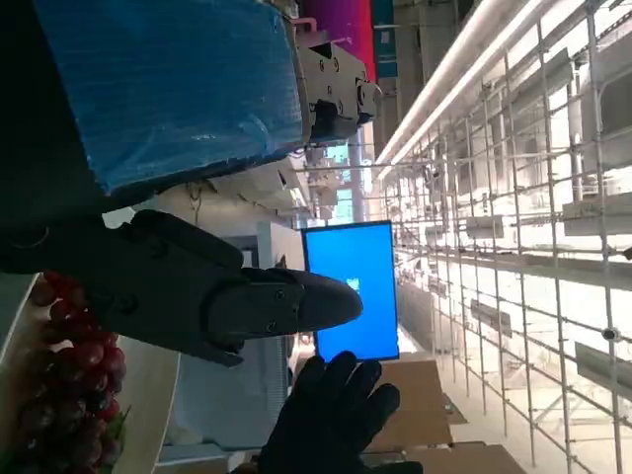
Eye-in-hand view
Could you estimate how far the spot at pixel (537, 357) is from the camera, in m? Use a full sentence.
Measured from the camera, the spot at pixel (537, 357) is 4.238 m away.
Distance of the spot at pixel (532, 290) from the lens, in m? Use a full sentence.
The depth of the spot at pixel (532, 290) is 4.307 m.
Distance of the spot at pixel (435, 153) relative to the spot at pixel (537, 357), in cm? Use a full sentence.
distance from the spot at pixel (537, 357) to the spot at pixel (435, 153) is roughly 317.1 cm
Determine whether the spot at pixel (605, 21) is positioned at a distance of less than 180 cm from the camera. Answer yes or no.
no
